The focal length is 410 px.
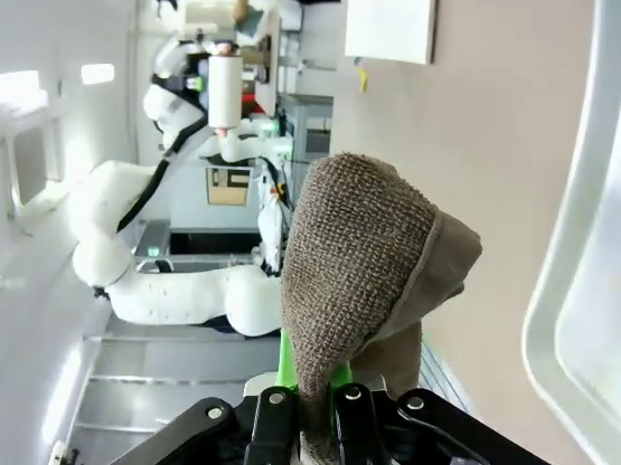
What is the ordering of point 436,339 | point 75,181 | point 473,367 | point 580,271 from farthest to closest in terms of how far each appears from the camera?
point 75,181 → point 436,339 → point 473,367 → point 580,271

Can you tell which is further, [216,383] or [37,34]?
[216,383]

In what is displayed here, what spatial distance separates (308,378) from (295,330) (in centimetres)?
1.5

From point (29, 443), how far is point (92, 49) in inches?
141.89

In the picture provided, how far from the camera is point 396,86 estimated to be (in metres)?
0.588

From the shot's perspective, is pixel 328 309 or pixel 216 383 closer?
pixel 328 309

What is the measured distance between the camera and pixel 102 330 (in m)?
3.831

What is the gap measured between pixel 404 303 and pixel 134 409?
3.824m

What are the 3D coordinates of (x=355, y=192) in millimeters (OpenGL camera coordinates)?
(13, 11, -116)

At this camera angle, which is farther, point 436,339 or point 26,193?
point 26,193

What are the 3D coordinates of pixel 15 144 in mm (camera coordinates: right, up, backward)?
(-2014, 597, -2231)

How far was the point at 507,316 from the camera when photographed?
35.1 cm

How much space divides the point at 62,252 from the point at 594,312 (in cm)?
363.8

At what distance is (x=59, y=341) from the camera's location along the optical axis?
112.54 inches

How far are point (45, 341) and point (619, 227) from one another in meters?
3.379

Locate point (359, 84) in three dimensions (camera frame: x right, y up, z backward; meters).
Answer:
(0.096, 0.286, -0.752)

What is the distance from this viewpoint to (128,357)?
145.95 inches

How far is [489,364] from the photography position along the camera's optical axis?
37.2 centimetres

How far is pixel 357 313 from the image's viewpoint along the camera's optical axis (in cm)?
11.2

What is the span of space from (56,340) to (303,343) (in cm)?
351.1

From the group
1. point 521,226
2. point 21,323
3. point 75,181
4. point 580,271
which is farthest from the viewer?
point 75,181

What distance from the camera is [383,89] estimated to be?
0.643 meters

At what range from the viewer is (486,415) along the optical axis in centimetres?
36.9
